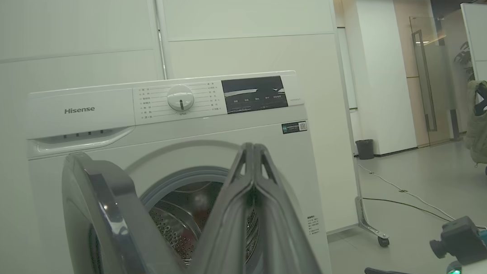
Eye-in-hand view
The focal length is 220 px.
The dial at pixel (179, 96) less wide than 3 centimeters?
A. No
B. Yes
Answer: A. No
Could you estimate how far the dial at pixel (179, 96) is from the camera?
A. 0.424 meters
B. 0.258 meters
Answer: A. 0.424 meters
